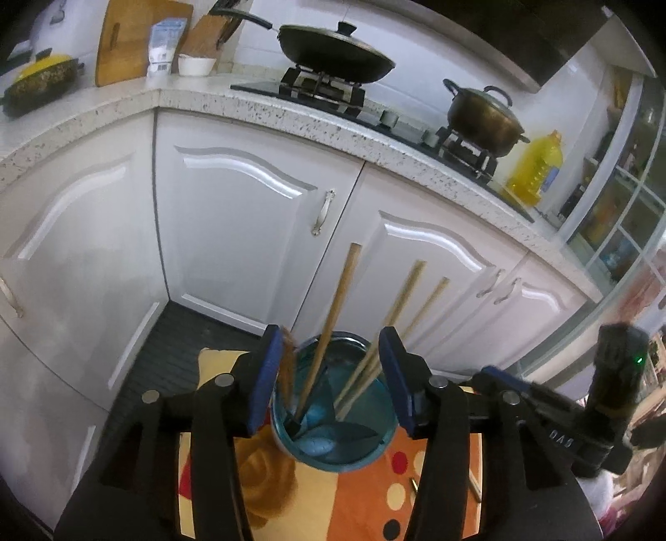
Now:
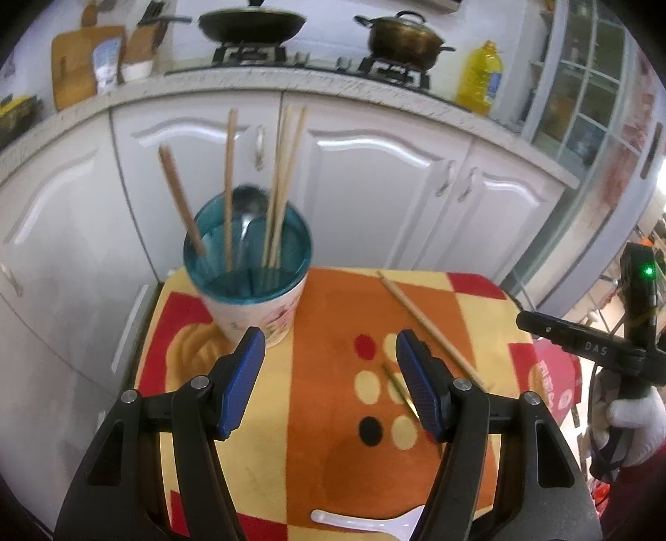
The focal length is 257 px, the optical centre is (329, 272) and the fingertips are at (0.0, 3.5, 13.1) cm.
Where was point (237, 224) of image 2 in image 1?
[323, 368]
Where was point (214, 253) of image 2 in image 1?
[293, 395]
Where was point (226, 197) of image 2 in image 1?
[322, 340]
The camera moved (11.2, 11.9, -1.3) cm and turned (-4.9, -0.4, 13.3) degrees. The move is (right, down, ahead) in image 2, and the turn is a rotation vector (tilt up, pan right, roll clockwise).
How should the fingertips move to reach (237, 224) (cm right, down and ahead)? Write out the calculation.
Same point in image 1: (323, 368)
Lens distortion: small
Corrected for the turn = (323, 368) rotated by (4.9, 0.4, -13.3) degrees = (344, 343)
Shift in y = 343 - 224 = 119 px
Pixels from centre = 343 - 272 = 71 px
Depth = (focal length · move down - pixels from centre · move ahead) / shift = (257 · 11.9 - 71 · (-1.3)) / 119 = (3058.3 - (-92.3)) / 119 = 3150.6 / 119 = 26.5 cm
Right of the camera ≈ -10.1 cm
Down from the camera ≈ -5.2 cm
From the fingertips = (right, down, depth) - fingertips = (-10.1, -5.2, 26.5) - (0.0, 3.5, 13.1) = (-10.1, -8.7, 13.4) cm
Between the fingers? no
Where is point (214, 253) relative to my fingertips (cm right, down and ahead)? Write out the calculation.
Same point in image 1: (293, 395)
Lens distortion: too large to triangulate
Depth by eye ≈ 24.6 cm
Right of the camera ≈ -11.9 cm
Down from the camera ≈ -2.0 cm
From the fingertips = (right, down, depth) - fingertips = (-11.9, -2.0, 24.6) - (0.0, 3.5, 13.1) = (-11.9, -5.5, 11.5) cm
Between the fingers? no
